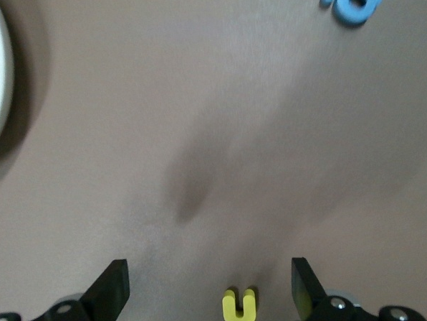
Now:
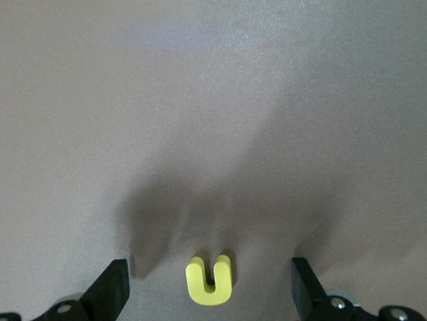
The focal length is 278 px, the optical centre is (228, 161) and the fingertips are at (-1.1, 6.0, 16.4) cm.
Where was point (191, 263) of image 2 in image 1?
[226, 295]
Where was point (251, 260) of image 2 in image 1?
[270, 293]
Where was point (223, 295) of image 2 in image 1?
[249, 319]
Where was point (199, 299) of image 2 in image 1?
out of view
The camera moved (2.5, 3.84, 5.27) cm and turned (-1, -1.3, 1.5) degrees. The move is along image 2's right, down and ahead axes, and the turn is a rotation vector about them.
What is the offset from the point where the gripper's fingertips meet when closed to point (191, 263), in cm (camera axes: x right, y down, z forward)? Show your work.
Same point in image 1: (226, 295)
Lens distortion: small
With the camera's turn undone = (226, 295) rotated by (1, 1.3, -1.5) degrees = (236, 289)
Parallax in x = 236 − 191 = 45 px
Pixels from centre = 236 − 228 = 8 px
Depth = (focal length × move right − pixels from centre × move ahead) ÷ parallax = (278 × 2.5 − 8 × 5.27) ÷ 45 = (695 − 42.16) ÷ 45 = 652.84 ÷ 45 = 14.5 cm
Right of the camera = (x − centre x) × depth ÷ focal length = (191 − 228) × 14.5 ÷ 278 = -1.9 cm
Down from the camera = (y − centre y) × depth ÷ focal length = (263 − 161) × 14.5 ÷ 278 = 5.3 cm
From the fingertips = (right, down, depth) − fingertips = (-1.9, 5.3, 14.5) − (-1.1, 6.0, 16.4) = (-0.8, -0.7, -1.9) cm
Between the fingers? yes
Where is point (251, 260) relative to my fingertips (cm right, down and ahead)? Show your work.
Same point in image 1: (270, 293)
Lens distortion: small
With the camera's turn undone = (270, 293) rotated by (1, 1.3, -1.5) degrees = (279, 286)
Parallax in x = 279 − 251 = 28 px
Pixels from centre = 279 − 228 = 51 px
Depth = (focal length × move right − pixels from centre × move ahead) ÷ parallax = (278 × 2.5 − 51 × 5.27) ÷ 28 = (695 − 268.77) ÷ 28 = 426.23 ÷ 28 = 15.2 cm
Right of the camera = (x − centre x) × depth ÷ focal length = (251 − 228) × 15.2 ÷ 278 = 1.3 cm
Down from the camera = (y − centre y) × depth ÷ focal length = (260 − 161) × 15.2 ÷ 278 = 5.4 cm
From the fingertips = (right, down, depth) − fingertips = (1.3, 5.4, 15.2) − (-1.1, 6.0, 16.4) = (2.4, -0.6, -1.2) cm
Between the fingers? maybe
